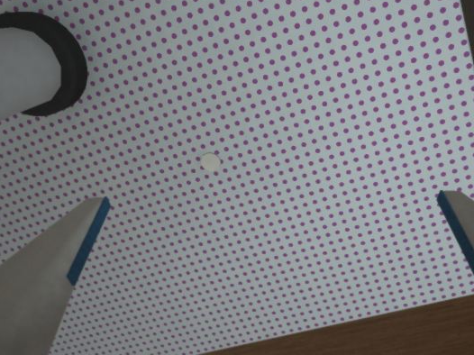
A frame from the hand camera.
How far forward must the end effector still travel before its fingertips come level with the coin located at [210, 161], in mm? About 177 millimetres.
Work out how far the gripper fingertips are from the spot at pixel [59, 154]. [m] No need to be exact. Close to 0.32 metres.
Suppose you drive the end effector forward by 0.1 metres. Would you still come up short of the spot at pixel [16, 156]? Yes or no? Yes.
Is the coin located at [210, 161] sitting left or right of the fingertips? Left for the coin located at [210, 161].
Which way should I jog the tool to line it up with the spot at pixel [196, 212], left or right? Going by the photo, left.
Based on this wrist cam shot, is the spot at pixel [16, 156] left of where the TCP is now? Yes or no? Yes.
